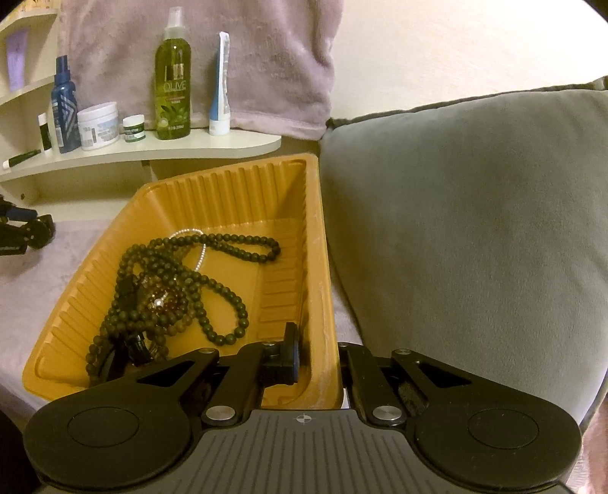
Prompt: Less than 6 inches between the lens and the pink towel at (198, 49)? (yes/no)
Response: No

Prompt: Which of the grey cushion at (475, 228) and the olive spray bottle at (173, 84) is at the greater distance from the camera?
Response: The olive spray bottle

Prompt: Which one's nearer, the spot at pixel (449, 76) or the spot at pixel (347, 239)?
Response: The spot at pixel (347, 239)

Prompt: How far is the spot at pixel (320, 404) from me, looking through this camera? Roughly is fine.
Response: 3 inches

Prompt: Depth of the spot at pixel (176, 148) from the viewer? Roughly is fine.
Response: 11 inches

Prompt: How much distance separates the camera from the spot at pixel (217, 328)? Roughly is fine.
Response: 8 inches

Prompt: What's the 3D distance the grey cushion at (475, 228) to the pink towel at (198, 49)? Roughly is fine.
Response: 14 inches

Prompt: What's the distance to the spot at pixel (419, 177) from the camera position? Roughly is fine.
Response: 8 inches

